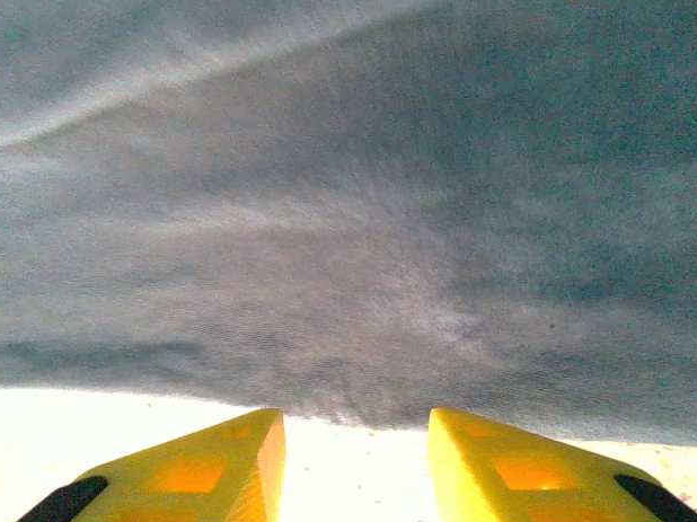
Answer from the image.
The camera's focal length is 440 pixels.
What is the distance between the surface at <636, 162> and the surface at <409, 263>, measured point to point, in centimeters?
about 6cm
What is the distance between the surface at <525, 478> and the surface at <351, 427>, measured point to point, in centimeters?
about 9cm
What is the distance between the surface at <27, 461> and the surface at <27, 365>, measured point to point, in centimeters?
about 9cm
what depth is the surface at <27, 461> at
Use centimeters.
about 26cm
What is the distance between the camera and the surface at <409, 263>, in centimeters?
about 12cm
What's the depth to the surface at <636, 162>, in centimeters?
about 9cm
